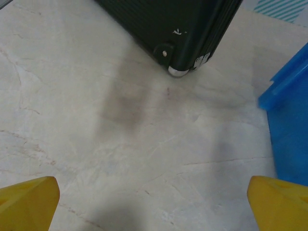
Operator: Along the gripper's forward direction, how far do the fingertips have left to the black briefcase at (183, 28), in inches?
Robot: 4.3in.
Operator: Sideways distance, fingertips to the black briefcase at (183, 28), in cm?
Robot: Roughly 2.7cm to the right.
